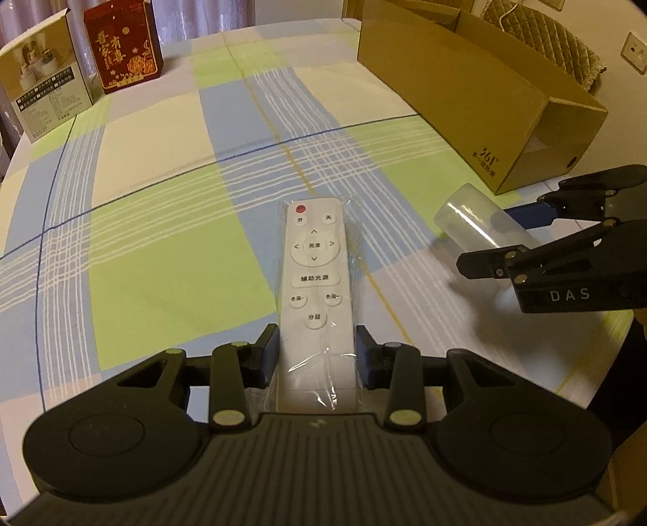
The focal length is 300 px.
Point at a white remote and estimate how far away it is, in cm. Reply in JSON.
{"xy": [318, 378], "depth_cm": 13.6}
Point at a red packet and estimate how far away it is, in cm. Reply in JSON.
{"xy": [117, 66], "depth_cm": 32.8}
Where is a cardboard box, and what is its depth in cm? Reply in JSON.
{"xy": [506, 108], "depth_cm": 22.2}
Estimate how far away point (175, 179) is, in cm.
26.8
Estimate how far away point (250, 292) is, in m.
0.212
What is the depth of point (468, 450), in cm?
4.6
